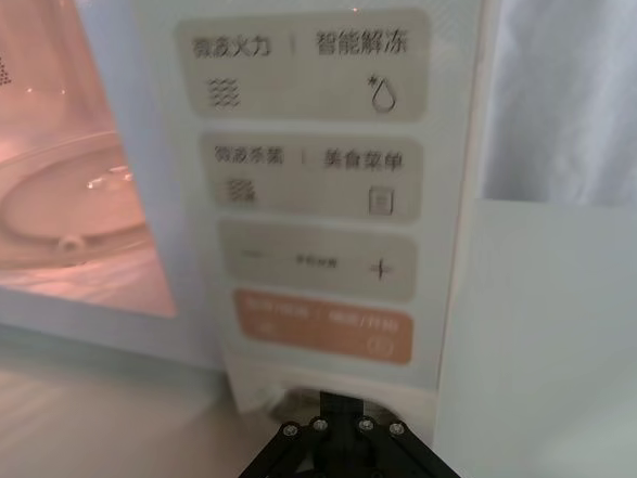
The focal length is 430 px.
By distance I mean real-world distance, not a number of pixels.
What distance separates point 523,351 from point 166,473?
190 millimetres

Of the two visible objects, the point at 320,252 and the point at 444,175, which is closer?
the point at 444,175

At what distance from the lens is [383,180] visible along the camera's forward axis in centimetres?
10.4

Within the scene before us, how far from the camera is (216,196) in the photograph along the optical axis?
0.396ft

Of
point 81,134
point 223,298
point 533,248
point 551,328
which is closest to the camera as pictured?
point 223,298

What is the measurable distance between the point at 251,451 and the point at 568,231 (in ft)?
0.90

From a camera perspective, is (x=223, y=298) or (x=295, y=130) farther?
(x=223, y=298)

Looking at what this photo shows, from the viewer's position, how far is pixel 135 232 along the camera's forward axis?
268mm

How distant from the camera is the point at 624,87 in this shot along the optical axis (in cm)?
36.5

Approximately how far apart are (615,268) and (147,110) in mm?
303

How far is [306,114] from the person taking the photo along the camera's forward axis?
3.93 inches

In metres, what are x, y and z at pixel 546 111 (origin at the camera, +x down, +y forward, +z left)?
(-0.119, 0.393, -0.212)

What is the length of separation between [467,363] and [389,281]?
13.6 centimetres

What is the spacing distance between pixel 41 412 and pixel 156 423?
64mm

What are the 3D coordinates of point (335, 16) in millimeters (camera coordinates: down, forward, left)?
(-46, 87, -4)

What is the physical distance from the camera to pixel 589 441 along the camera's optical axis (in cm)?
18.9

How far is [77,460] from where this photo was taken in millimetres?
197

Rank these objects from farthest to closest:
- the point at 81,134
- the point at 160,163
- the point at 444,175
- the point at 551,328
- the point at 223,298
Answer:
the point at 81,134 > the point at 551,328 > the point at 223,298 > the point at 160,163 > the point at 444,175

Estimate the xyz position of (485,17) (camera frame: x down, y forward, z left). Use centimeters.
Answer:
(-4.2, 8.1, -3.2)

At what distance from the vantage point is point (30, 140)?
430 millimetres

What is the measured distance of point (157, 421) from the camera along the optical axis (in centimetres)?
21.1

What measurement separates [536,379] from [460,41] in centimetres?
19.3

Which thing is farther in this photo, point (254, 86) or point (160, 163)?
point (160, 163)
